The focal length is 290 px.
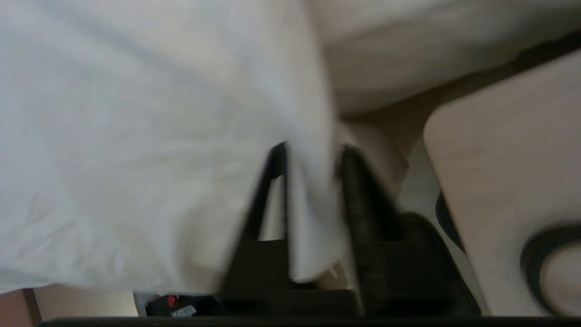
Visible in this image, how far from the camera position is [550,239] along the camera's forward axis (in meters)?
0.190

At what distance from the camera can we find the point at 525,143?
0.187m

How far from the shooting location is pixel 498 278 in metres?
0.210

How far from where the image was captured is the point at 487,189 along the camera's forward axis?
0.657 feet

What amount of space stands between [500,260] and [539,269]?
0.070 ft

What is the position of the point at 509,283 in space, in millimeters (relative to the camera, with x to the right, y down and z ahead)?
(155, 87, 208)

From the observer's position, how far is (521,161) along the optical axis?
0.189 meters

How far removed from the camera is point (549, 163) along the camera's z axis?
183mm

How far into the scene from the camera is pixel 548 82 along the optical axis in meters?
0.177

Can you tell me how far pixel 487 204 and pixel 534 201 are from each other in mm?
27

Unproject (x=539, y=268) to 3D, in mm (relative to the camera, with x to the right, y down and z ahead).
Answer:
(165, 71, 195)

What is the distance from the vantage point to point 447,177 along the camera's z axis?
209 millimetres

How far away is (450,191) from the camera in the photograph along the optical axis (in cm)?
20.9

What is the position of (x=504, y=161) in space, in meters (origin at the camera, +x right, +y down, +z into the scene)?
(0.140, 0.000, 0.193)
